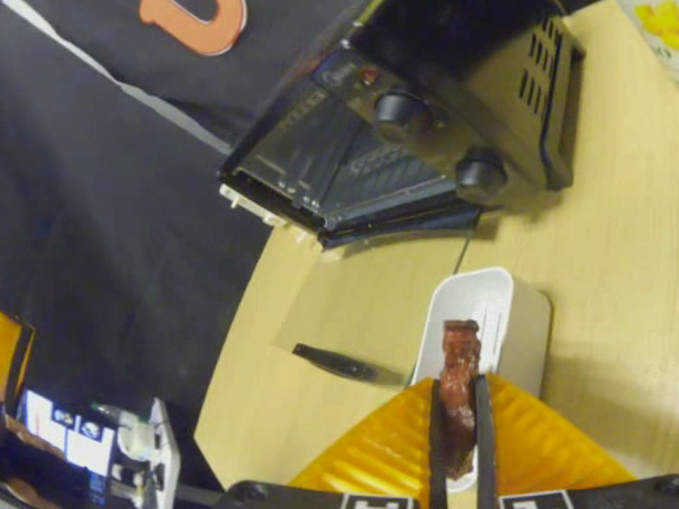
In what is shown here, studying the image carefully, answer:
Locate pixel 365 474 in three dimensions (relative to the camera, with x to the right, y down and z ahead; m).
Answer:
(0.002, 0.059, 0.087)

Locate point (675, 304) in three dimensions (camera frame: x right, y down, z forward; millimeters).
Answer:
(165, 34, 160)

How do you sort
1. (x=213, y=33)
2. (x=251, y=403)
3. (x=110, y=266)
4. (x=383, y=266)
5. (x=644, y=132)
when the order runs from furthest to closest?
(x=110, y=266) > (x=213, y=33) > (x=251, y=403) > (x=383, y=266) > (x=644, y=132)

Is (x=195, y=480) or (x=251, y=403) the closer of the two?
(x=251, y=403)

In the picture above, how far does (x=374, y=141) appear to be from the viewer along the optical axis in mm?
516

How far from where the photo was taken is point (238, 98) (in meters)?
0.99

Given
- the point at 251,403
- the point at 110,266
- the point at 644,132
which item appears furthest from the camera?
the point at 110,266

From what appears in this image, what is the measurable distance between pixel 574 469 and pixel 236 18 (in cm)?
92.6

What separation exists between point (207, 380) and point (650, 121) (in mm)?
1445

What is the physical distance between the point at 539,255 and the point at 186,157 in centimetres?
120.3

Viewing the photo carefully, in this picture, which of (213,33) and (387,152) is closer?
(387,152)

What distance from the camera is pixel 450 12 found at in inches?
8.95

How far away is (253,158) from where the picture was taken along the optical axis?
0.50 meters

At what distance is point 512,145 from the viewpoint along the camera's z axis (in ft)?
0.77

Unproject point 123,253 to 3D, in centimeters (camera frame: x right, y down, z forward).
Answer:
(-64.8, 1.3, 112.1)

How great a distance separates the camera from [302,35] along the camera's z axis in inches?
27.88

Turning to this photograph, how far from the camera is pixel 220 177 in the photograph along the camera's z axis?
49.6cm

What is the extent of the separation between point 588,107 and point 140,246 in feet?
3.89

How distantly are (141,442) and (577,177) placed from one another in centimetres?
151.1

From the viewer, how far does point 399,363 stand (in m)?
0.34

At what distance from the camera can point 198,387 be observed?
4.348 ft

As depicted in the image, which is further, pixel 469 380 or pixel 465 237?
pixel 465 237

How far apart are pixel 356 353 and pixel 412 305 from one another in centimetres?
9.0
